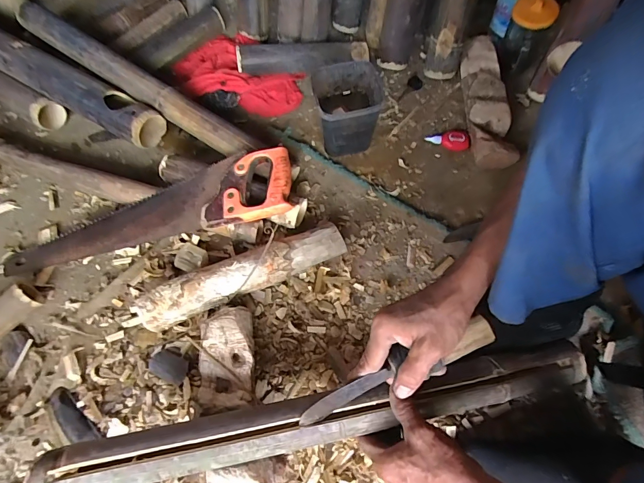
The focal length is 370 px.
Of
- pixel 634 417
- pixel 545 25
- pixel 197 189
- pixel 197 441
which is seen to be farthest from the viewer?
pixel 545 25

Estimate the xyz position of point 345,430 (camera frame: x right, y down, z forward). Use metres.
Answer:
(0.027, 0.219, 0.425)

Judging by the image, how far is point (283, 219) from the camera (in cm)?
59.9

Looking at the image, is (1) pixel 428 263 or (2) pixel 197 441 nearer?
(2) pixel 197 441

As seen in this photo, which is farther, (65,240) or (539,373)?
(65,240)

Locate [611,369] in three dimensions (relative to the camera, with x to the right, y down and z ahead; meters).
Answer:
(0.342, 0.151, 0.441)

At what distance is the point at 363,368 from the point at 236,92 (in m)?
0.602

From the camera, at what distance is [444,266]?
0.598 m

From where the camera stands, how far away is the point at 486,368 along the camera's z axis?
0.463 meters

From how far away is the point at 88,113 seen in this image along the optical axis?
667 mm

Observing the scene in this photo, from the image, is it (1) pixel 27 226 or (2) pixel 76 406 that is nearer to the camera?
(2) pixel 76 406

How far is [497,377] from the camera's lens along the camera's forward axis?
0.459 meters

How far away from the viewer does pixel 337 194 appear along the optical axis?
67.3 centimetres

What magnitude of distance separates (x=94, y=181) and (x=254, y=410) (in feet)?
1.595

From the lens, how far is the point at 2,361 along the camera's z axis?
1.780 ft

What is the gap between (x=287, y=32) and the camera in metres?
0.802

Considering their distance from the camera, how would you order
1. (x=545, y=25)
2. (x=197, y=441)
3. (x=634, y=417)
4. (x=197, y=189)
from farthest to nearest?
(x=545, y=25), (x=197, y=189), (x=634, y=417), (x=197, y=441)

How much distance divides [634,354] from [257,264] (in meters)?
0.530

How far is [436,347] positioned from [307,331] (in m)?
0.234

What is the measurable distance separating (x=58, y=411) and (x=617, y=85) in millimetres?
676

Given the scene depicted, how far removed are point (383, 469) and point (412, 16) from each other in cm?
73.5

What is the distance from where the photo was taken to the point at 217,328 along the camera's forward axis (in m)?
0.501

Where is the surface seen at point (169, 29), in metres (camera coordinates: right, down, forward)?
(-0.331, -0.460, 0.809)
